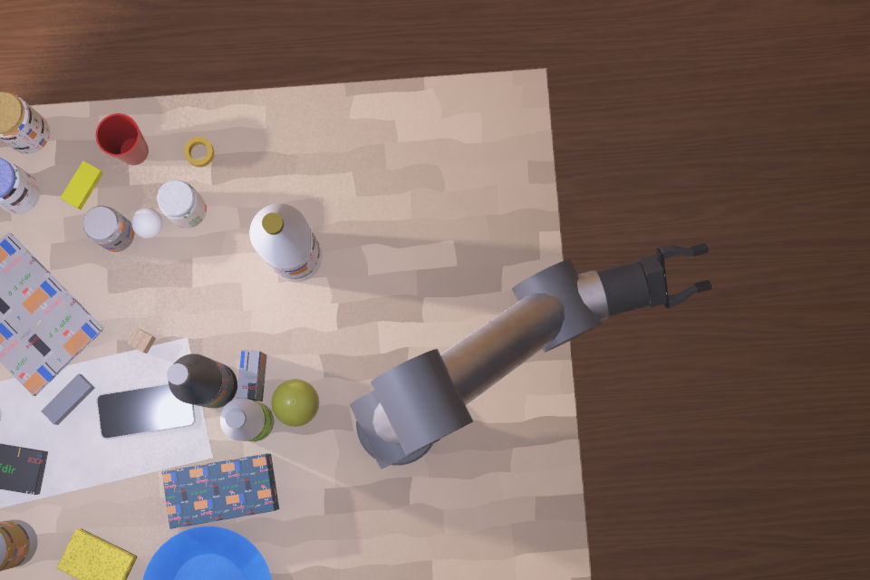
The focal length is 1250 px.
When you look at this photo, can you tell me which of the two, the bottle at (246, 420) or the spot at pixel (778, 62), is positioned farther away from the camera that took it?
the spot at pixel (778, 62)

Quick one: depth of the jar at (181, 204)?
2.01 m

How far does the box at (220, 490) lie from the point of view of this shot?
1.99 m

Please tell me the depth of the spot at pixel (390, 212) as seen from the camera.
2.12 m

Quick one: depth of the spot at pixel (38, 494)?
2.05 m

